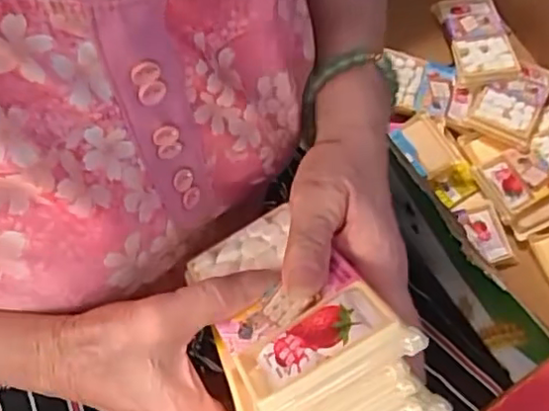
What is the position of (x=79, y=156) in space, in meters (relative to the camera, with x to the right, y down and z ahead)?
(-0.088, -0.021, 0.281)

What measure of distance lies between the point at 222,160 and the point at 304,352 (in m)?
0.133

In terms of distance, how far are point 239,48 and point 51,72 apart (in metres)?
0.107

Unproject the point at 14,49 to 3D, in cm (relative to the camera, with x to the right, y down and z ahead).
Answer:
(-9.5, -5.6, 23.0)

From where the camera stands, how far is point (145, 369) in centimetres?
28.0

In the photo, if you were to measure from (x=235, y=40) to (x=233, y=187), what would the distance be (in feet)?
0.292

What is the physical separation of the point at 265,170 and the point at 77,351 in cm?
15.7

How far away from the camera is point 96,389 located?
285 millimetres

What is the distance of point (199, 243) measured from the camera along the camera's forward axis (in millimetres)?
384

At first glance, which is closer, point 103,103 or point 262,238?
point 103,103

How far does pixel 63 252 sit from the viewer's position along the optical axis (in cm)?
29.5

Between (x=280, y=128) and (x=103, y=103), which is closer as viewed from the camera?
(x=103, y=103)

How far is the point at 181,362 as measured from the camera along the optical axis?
0.288 metres

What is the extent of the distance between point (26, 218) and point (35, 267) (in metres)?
0.024

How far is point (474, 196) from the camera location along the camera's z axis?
0.754 metres

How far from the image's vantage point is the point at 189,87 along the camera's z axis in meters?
0.305

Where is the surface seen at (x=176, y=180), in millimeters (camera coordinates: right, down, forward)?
(-53, -13, 336)

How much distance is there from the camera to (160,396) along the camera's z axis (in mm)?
280

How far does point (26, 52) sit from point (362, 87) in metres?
0.188

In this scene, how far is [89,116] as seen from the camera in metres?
0.273
